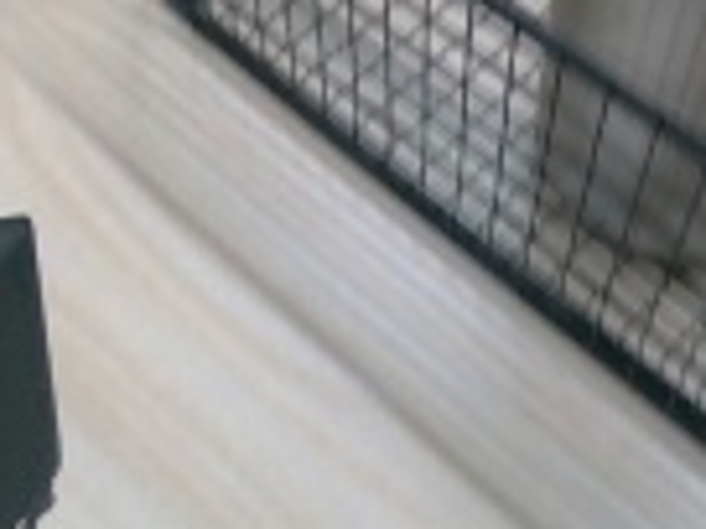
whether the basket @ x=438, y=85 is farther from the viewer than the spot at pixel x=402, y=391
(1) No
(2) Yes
2

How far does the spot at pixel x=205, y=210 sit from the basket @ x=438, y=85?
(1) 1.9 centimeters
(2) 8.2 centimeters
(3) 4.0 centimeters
2

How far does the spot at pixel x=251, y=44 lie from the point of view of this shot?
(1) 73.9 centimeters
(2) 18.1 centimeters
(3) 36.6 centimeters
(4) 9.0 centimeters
3

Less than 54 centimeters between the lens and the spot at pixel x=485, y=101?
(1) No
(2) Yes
2

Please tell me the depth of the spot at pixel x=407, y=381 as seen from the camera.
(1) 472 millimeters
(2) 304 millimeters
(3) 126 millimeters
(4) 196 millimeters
2

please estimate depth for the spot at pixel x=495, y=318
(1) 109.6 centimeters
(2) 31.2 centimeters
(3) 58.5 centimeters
2

